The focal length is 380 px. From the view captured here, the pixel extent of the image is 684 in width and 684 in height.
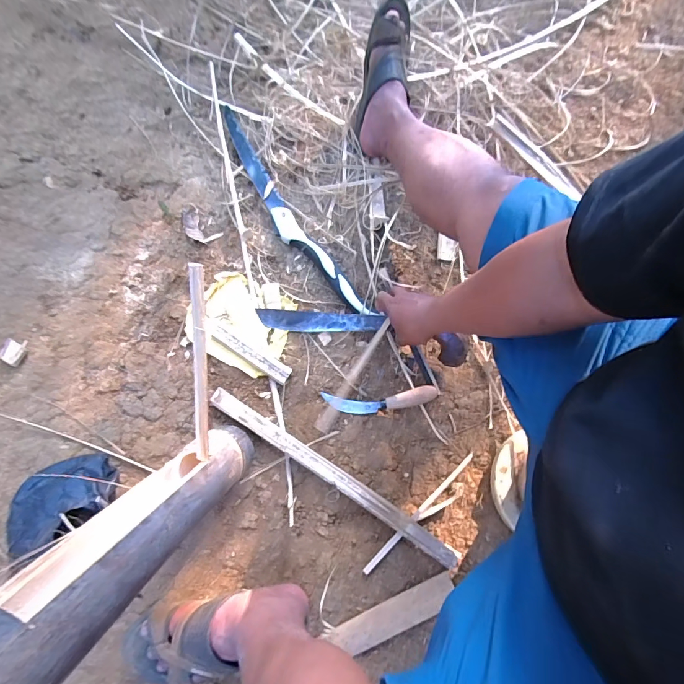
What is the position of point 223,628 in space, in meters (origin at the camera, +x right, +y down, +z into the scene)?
(-0.163, 0.397, 0.521)

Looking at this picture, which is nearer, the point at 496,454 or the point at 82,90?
the point at 496,454

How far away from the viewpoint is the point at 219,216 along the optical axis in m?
0.780

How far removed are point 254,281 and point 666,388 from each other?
0.650 meters

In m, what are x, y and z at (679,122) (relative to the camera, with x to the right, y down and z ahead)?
(0.785, -0.510, 0.874)

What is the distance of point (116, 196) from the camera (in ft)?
2.574

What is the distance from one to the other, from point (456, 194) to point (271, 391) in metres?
0.451

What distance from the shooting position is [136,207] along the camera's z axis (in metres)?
0.779

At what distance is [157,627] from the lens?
556mm

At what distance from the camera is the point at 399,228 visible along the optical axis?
78.4 centimetres

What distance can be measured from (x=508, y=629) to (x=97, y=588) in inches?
13.03

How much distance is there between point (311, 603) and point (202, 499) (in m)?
0.296

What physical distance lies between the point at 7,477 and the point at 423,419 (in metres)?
0.731

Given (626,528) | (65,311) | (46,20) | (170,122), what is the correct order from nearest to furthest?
(626,528) → (65,311) → (170,122) → (46,20)

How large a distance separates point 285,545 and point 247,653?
172mm

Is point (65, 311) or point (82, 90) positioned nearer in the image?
point (65, 311)

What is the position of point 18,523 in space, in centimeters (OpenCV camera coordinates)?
(-49.3, 27.6, 57.3)

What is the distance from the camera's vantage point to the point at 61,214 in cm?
77.2

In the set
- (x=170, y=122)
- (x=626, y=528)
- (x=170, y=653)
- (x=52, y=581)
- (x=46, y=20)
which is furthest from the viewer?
(x=46, y=20)

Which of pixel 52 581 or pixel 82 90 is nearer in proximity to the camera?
pixel 52 581

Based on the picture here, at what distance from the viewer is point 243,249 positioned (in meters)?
0.750

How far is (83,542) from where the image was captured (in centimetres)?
38.2

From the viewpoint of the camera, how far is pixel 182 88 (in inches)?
33.58
